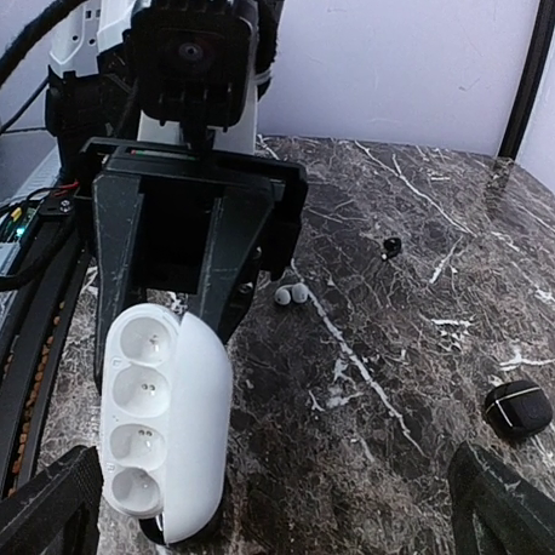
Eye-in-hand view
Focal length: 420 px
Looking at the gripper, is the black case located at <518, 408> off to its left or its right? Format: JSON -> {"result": "right"}
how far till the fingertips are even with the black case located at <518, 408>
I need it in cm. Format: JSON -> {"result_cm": 11.5}
